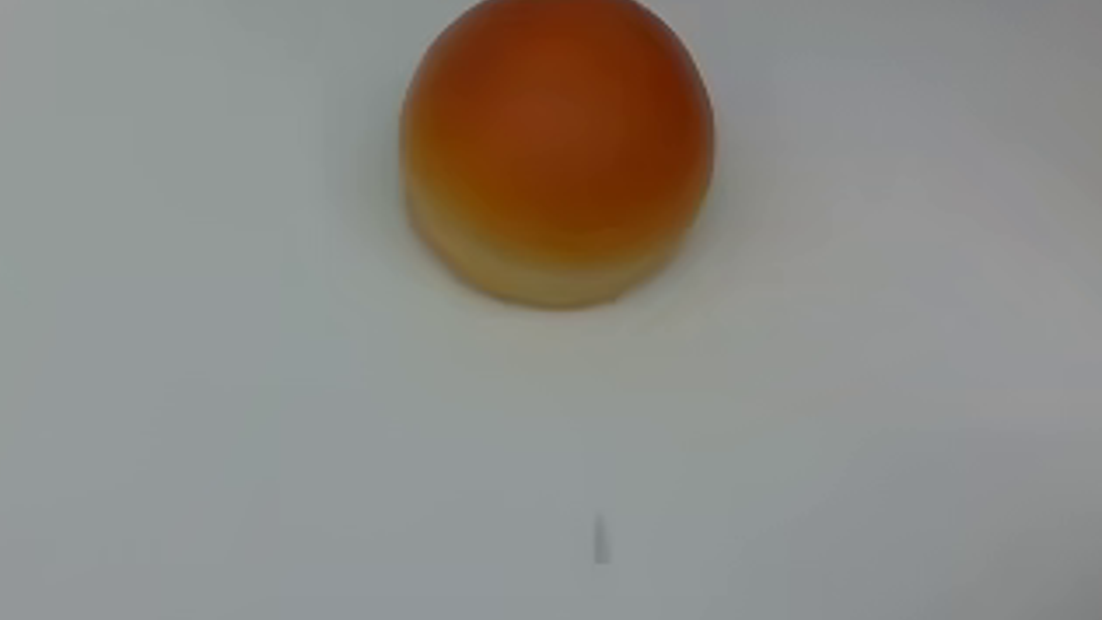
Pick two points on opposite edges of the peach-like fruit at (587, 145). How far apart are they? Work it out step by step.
True size ≈ 6.4 cm
Endpoints: (400, 145), (711, 145)
Size in pixels = 711 - 400 = 311 px
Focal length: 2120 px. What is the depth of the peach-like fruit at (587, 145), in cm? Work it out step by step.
Depth = focal length · true size / size in pixels = 2120 · 6.4 / 311 = 43.6 cm
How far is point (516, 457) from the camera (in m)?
0.431
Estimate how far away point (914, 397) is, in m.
0.440
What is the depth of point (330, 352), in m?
0.445
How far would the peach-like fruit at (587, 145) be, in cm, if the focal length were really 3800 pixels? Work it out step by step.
Depth = focal length · true size / size in pixels = 3800 · 6.4 / 311 = 78.2 cm
